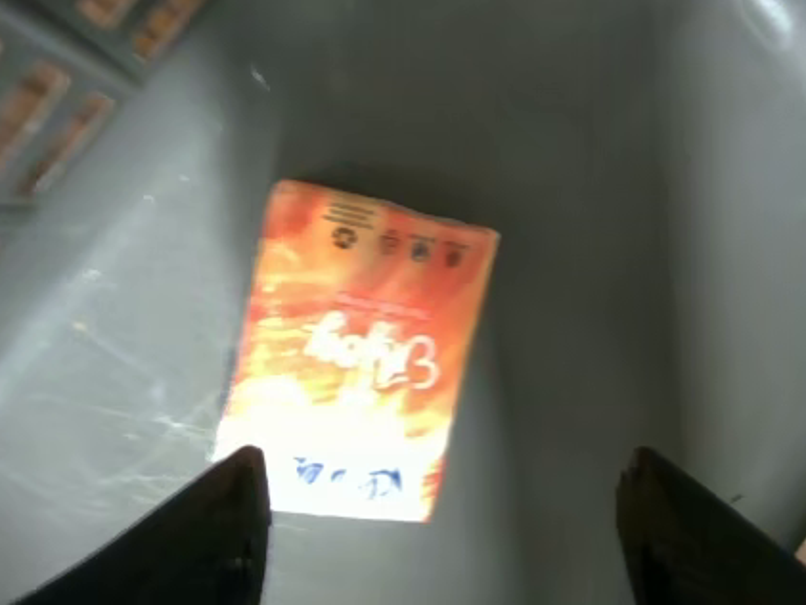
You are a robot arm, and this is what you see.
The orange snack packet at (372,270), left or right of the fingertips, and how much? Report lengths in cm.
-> 1.4 centimetres left.
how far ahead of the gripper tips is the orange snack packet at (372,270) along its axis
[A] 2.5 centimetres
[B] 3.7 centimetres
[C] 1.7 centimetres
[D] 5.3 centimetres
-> D
